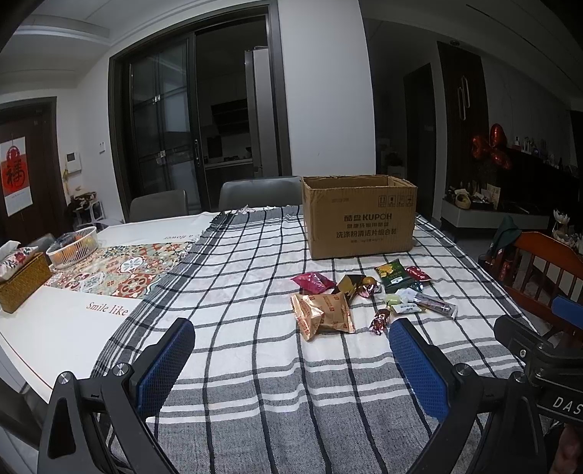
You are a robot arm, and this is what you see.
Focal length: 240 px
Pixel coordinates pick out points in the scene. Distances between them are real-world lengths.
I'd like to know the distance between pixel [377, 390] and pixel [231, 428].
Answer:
approximately 162 mm
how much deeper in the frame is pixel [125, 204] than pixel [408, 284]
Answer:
approximately 1429 mm
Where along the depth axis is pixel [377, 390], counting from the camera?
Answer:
approximately 206 mm
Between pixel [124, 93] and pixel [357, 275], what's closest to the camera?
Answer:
pixel [357, 275]
